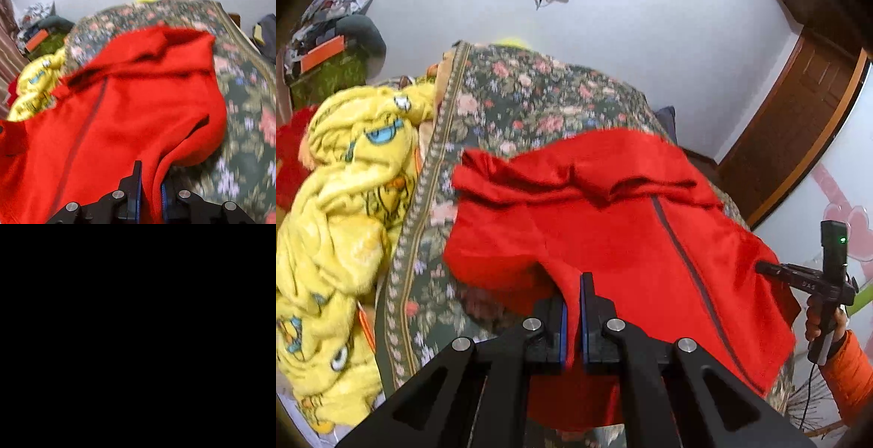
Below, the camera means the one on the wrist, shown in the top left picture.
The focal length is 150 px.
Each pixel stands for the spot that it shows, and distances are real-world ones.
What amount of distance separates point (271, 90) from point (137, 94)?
22.0cm

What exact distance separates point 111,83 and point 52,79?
1.441ft

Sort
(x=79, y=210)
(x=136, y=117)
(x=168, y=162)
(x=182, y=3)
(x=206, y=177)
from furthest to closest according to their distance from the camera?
1. (x=182, y=3)
2. (x=136, y=117)
3. (x=206, y=177)
4. (x=168, y=162)
5. (x=79, y=210)

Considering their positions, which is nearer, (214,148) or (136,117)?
(214,148)

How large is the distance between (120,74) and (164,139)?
168 mm

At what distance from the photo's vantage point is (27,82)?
478 mm

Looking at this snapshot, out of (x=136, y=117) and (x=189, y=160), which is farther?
(x=136, y=117)

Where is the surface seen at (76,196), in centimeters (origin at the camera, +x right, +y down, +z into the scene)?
(-7.2, 9.2, 13.7)

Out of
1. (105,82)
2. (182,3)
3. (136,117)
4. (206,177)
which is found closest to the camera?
(206,177)

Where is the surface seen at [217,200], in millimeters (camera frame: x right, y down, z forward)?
(73, 80, 105)

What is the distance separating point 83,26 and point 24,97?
1.305ft

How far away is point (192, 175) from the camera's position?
5.12 inches

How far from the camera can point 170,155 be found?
0.336 feet

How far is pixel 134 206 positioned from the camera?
6.5cm

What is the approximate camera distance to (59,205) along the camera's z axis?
0.13 meters

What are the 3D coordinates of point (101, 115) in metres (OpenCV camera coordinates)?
(-0.052, 0.004, 0.210)

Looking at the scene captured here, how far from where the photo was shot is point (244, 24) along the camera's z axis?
0.92 meters

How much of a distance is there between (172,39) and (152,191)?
0.897 feet

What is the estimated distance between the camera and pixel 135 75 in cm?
24.4

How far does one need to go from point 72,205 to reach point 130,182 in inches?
1.53

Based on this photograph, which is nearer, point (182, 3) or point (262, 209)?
point (262, 209)

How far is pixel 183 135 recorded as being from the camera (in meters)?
0.12

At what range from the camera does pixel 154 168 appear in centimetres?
9.5
